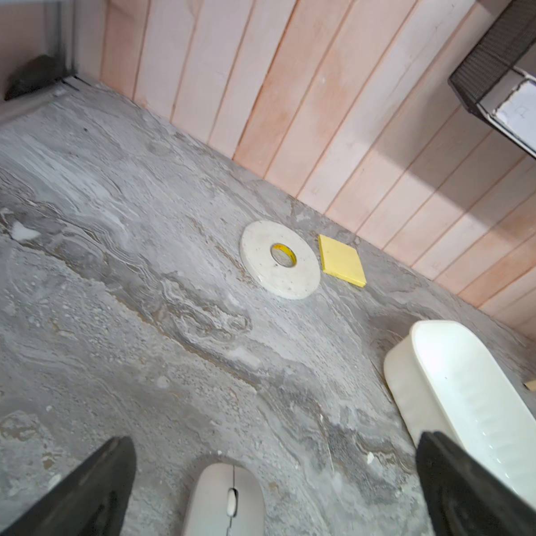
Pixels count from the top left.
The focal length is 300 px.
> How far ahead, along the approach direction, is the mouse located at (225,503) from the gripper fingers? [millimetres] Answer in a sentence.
The axial distance from the jaws to the mouse located at (225,503) is 52 millimetres.
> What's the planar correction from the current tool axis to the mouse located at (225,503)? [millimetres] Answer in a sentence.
Depth aside, aligning with the mouse located at (225,503) needs a move of 34 millimetres to the left and 131 millimetres down.
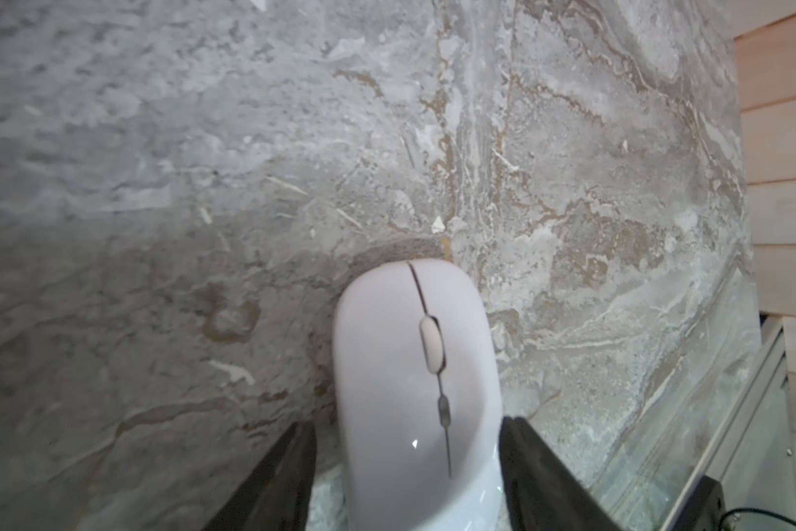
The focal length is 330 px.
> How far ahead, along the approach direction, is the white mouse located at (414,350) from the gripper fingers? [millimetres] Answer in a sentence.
The axial distance from the jaws to the white mouse located at (414,350) is 8 millimetres.
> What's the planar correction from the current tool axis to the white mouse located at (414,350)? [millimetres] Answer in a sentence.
Depth aside, aligning with the white mouse located at (414,350) needs a move of 2 millimetres to the right and 21 millimetres up.
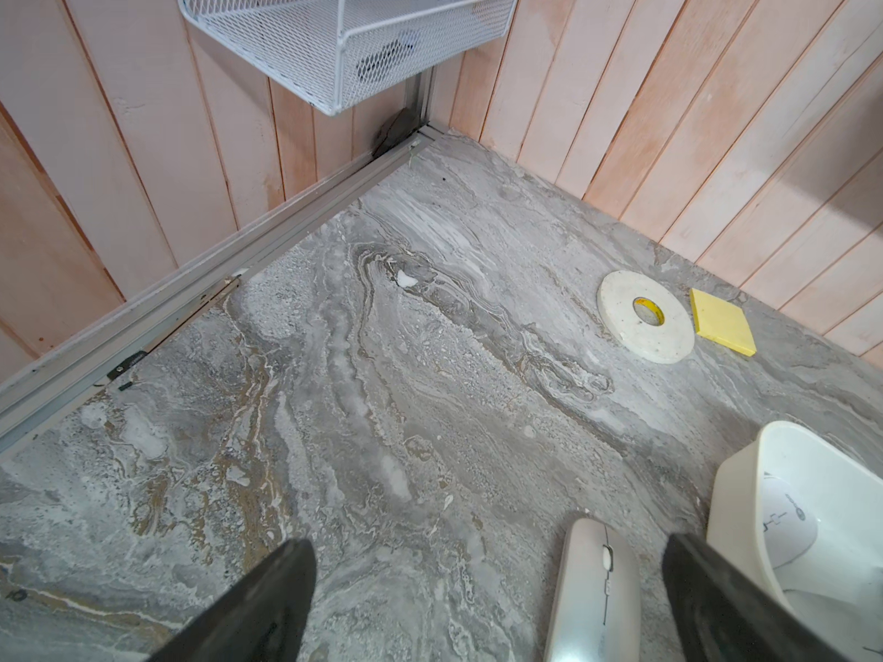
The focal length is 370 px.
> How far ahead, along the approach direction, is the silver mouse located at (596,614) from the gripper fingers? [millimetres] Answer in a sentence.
The axial distance from the jaws to the silver mouse located at (596,614) is 65 millimetres.
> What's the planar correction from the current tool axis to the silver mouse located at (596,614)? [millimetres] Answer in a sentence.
Depth aside, aligning with the silver mouse located at (596,614) needs a move of 64 millimetres to the right and 149 millimetres down.
